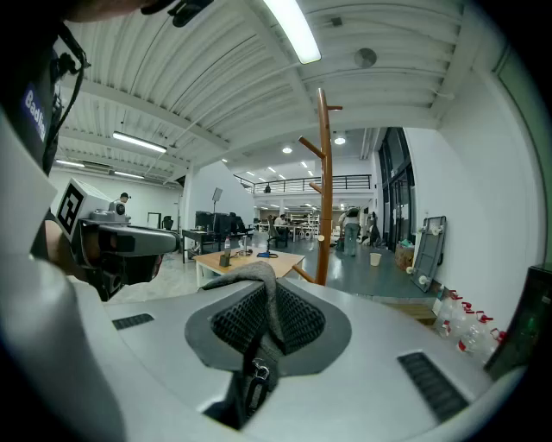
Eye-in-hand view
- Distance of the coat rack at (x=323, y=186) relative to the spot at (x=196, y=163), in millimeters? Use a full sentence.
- distance from the spot at (x=196, y=163) to the coat rack at (x=323, y=186) is roughly 4066 millimeters
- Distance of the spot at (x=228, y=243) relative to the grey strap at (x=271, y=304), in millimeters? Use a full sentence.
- distance from the grey strap at (x=271, y=304) to the spot at (x=228, y=243) is roughly 1589 millimeters
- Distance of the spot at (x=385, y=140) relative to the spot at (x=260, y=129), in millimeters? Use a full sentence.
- distance from the spot at (x=260, y=129) to the spot at (x=385, y=140) is roughly 4096 millimeters
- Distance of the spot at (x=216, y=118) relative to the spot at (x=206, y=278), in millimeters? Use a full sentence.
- distance from the spot at (x=206, y=278) to the spot at (x=216, y=118) is roughly 2856 millimeters
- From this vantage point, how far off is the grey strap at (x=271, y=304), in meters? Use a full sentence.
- Measured from the camera, the grey strap at (x=271, y=304) is 0.096 meters away.
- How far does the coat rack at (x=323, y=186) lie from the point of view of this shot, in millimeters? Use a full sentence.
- The camera is separated from the coat rack at (x=323, y=186) by 359 millimeters.
